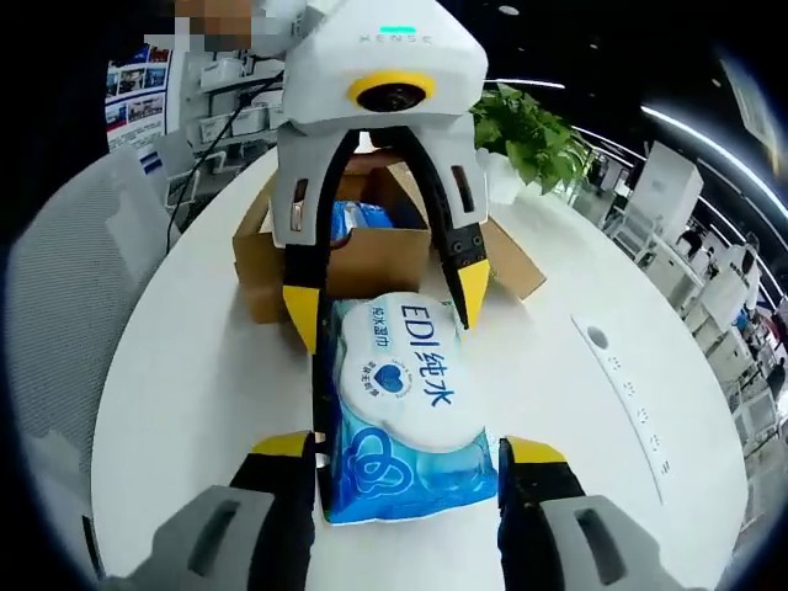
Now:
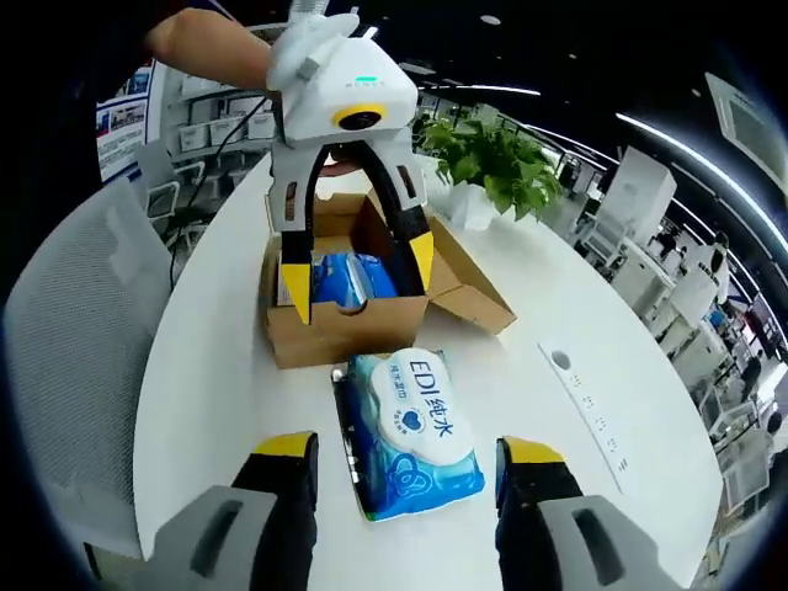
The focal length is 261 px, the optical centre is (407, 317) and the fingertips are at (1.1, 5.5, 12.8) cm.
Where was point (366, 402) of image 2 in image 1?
[336, 353]
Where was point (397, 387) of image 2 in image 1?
[376, 332]
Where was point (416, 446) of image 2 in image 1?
[392, 416]
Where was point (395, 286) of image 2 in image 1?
[395, 226]
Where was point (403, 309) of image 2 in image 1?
[398, 242]
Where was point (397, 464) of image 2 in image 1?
[359, 444]
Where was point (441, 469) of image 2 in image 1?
[430, 458]
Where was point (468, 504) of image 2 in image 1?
[474, 513]
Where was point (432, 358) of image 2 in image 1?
[435, 306]
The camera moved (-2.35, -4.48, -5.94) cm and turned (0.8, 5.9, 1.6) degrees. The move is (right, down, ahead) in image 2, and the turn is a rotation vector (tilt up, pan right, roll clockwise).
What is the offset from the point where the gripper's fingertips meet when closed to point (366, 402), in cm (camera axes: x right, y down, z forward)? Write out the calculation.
In image 1: (336, 353)
Lens distortion: small
Without the rotation = (336, 353) rotated by (-0.8, -5.9, -1.6) degrees = (307, 360)
Parallax in x = 307 − 366 = -59 px
Pixels from centre = 307 − 407 = -100 px
Depth = (focal length × move right − pixels from centre × move ahead) ÷ parallax = (261 × (-2.35) − (-100) × (-5.94)) ÷ (-59) = (-613.35 − 594) ÷ (-59) = -1207.35 ÷ (-59) = 20.5 cm
Right of the camera ≈ -3.4 cm
Down from the camera ≈ 7.0 cm
Offset = (right, down, depth) − fingertips = (-3.4, 7.0, 20.5) − (1.1, 5.5, 12.8) = (-4.5, 1.5, 7.7) cm
Between the fingers? no
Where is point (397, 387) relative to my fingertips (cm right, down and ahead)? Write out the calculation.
In image 1: (376, 332)
Lens distortion: small
Without the rotation = (376, 332) rotated by (-0.8, -5.9, -1.6) degrees = (349, 337)
Parallax in y = 337 − 387 = -50 px
Pixels from centre = 337 − 317 = 20 px
Depth = (focal length × move down − pixels from centre × move ahead) ÷ parallax = (261 × (-4.48) − 20 × (-5.94)) ÷ (-50) = (-1169.28 − (-118.8)) ÷ (-50) = -1050.48 ÷ (-50) = 21.0 cm
Right of the camera ≈ -0.9 cm
Down from the camera ≈ 5.8 cm
Offset = (right, down, depth) − fingertips = (-0.9, 5.8, 21.0) − (1.1, 5.5, 12.8) = (-2.0, 0.3, 8.2) cm
Between the fingers? no
